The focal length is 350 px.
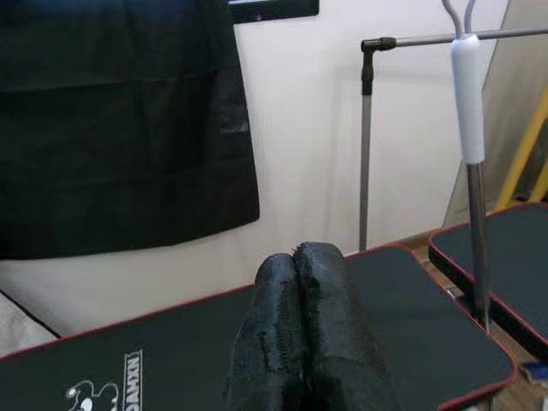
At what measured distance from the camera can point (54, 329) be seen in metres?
0.951

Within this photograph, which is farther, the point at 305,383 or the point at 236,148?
the point at 236,148

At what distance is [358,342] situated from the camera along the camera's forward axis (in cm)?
6.4

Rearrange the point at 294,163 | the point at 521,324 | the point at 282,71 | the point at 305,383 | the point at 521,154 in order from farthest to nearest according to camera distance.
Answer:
the point at 521,154, the point at 294,163, the point at 282,71, the point at 521,324, the point at 305,383

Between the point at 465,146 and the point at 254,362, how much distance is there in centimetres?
36.4

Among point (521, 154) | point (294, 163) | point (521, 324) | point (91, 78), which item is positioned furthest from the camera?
point (521, 154)

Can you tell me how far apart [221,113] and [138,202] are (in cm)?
28.1

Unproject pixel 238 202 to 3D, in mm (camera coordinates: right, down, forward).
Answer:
(-110, -2, 895)

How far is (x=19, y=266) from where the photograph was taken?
808mm

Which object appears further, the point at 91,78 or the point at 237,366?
the point at 91,78

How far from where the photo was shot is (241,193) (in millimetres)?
886

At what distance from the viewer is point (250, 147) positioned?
83.3 cm

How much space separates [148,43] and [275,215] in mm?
558

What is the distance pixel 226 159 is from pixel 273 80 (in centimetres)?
21.4

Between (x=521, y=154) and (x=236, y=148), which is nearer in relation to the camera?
(x=236, y=148)

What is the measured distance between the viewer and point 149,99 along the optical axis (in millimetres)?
682

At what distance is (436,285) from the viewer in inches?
22.15

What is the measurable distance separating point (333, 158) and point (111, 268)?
668mm

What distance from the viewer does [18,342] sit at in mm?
876

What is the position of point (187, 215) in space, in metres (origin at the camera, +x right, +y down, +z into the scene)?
(-0.230, 0.030, 0.855)

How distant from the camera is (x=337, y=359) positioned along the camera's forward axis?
2.40 inches

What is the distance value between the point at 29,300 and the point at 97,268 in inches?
7.06

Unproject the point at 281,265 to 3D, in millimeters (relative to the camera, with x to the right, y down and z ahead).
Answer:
(0, 16, 89)
